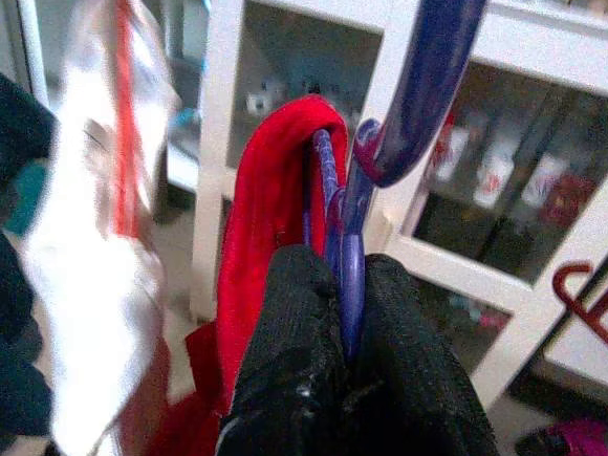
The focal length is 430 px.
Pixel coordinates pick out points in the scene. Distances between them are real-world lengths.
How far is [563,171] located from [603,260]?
0.159 meters

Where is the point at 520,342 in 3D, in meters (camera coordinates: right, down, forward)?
(0.444, 0.235, 0.870)

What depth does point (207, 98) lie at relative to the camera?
0.806 m

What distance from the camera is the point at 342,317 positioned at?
0.240 ft

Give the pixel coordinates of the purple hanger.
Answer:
(412, 99)

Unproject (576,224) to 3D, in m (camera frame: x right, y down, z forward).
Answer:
(0.441, -0.005, 0.687)

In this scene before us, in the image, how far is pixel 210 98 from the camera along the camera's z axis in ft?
2.635

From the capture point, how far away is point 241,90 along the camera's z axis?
0.807m

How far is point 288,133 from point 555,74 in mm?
610

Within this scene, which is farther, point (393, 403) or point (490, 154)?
point (490, 154)

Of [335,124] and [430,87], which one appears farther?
[335,124]

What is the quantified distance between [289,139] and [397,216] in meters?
0.751

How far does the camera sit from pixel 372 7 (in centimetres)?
61.8

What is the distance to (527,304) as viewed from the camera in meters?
0.823

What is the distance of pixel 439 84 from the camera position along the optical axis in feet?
0.177

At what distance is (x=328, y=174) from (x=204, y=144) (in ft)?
2.526

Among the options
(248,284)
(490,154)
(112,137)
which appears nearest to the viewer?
(248,284)

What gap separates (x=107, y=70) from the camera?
0.878 feet
